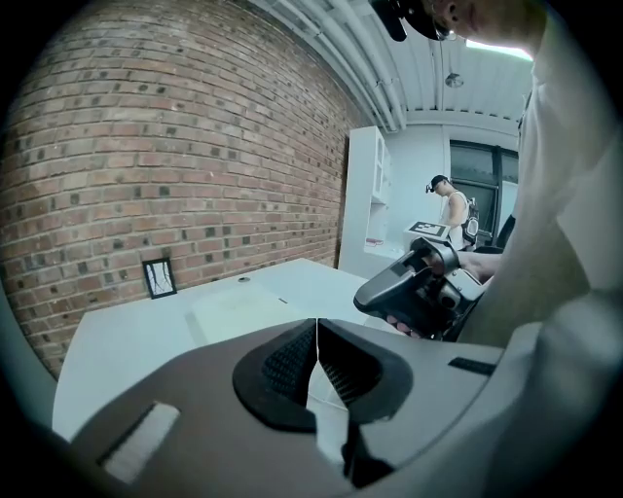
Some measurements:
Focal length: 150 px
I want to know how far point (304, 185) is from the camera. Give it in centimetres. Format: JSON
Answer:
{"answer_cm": 98.2}
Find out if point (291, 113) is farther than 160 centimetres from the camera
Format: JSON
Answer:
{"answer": false}
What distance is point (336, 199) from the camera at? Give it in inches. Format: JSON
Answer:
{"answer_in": 53.4}
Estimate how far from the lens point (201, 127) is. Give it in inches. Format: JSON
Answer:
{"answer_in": 16.5}
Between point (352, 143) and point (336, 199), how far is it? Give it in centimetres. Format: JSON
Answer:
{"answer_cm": 58.1}
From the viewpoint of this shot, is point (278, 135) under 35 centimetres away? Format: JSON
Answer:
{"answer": false}
